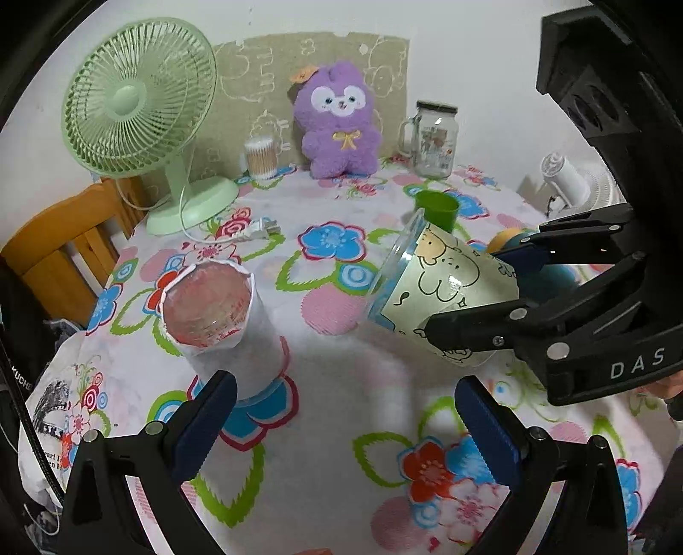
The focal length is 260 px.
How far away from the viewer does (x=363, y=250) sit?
0.27 m

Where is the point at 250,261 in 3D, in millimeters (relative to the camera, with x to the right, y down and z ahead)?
(-100, -39, 265)

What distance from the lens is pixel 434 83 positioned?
396mm

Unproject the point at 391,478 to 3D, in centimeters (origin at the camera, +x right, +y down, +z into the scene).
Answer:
(2.8, 10.7, 12.8)

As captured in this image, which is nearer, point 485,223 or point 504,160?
point 485,223

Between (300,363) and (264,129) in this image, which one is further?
(264,129)

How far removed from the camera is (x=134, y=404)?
152 mm

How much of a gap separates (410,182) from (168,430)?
1.473ft

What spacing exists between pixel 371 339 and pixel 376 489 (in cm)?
10.9

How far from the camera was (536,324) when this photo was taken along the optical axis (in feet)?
0.23

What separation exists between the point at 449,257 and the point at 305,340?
0.411 ft

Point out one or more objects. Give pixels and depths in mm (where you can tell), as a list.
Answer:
- purple plush [340,124]: 352 mm
- white paper-wrapped cup [222,329]: 124 mm
- glass jar [436,139]
- green fan [141,115]
- floral tablecloth [342,363]: 184 mm
- cotton swab tub [261,158]: 403 mm

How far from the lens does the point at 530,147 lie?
0.55 m

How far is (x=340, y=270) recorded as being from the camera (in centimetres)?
25.1

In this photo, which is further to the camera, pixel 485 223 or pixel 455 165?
pixel 455 165

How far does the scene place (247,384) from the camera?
0.15 metres

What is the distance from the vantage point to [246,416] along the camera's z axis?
156mm

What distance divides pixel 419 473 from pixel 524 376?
11.4 cm
